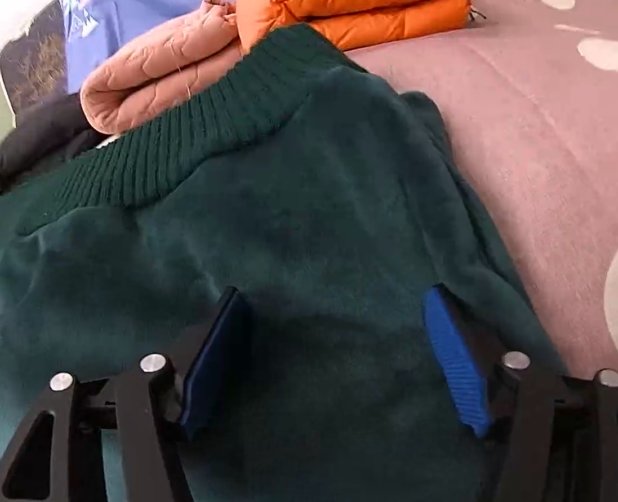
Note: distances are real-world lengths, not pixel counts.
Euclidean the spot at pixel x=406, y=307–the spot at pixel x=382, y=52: 8.5 inches
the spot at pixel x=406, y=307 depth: 4.4 inches
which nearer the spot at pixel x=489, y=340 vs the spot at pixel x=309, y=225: the spot at pixel x=489, y=340
